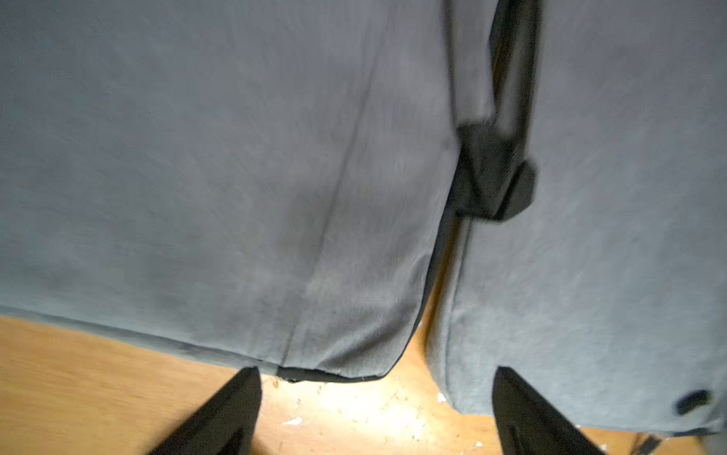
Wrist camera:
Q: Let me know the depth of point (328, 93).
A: 0.122 m.
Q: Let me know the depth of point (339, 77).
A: 0.121 m.
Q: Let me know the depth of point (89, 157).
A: 0.110 m.
